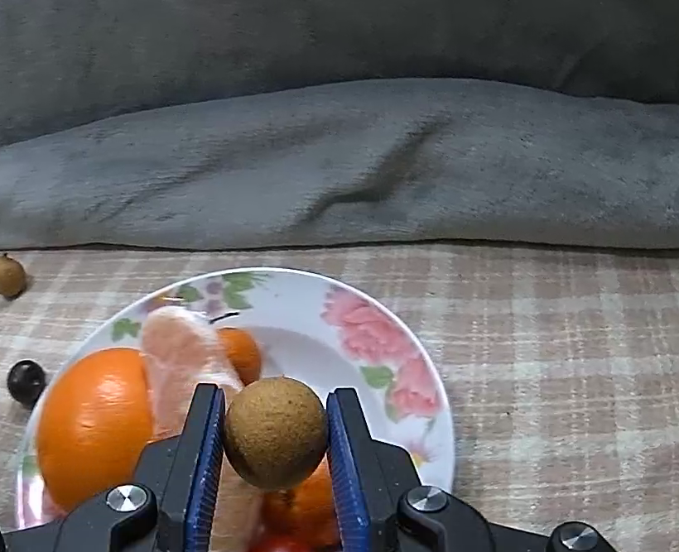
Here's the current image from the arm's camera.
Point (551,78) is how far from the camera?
That's 10.1 inches.
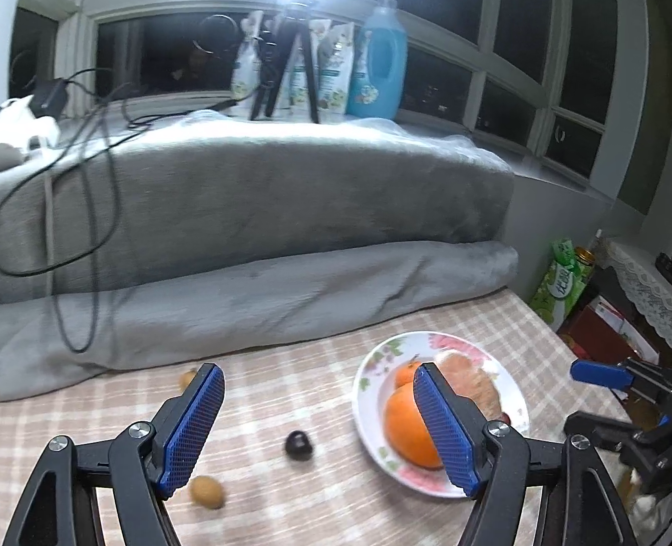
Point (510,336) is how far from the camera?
That's 15.1 inches.
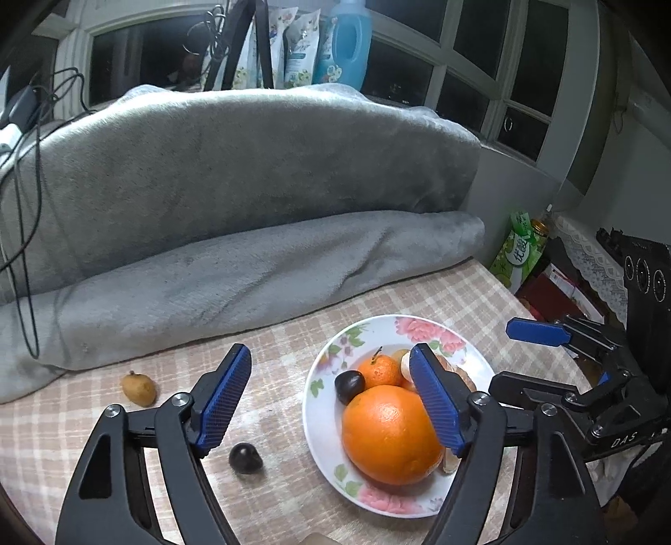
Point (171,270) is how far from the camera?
That's 7.3 inches.
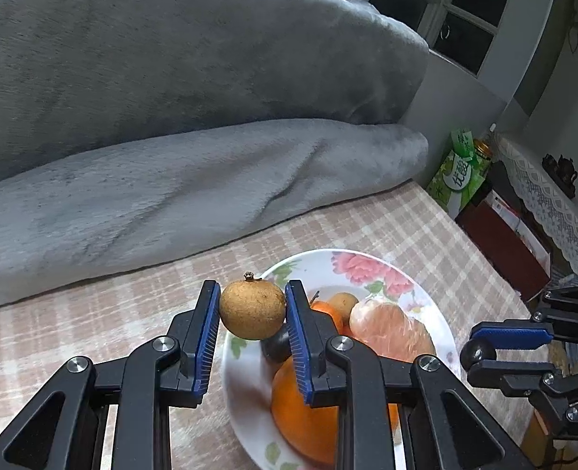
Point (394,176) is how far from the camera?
That's 13.5 inches.
